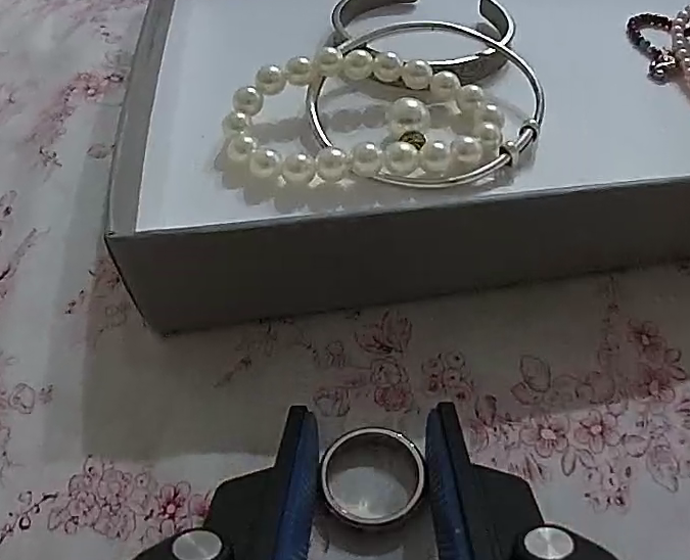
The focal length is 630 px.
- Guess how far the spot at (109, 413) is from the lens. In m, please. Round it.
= 0.14
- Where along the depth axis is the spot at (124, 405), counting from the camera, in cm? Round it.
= 14
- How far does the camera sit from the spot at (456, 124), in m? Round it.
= 0.19
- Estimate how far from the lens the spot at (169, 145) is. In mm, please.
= 188
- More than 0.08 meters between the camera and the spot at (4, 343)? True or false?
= true
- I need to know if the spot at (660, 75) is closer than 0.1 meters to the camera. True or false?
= false
